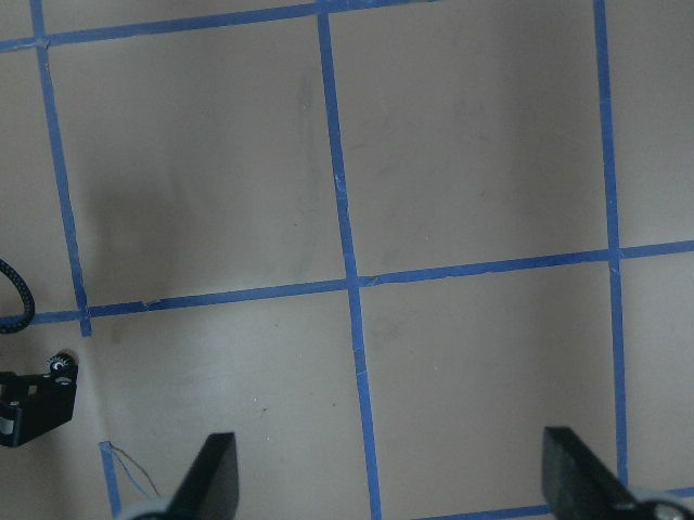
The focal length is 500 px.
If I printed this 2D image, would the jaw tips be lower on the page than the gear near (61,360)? yes
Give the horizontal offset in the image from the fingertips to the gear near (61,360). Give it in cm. left 27.2
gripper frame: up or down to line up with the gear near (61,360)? down
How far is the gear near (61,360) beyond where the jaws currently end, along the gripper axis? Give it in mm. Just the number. 286
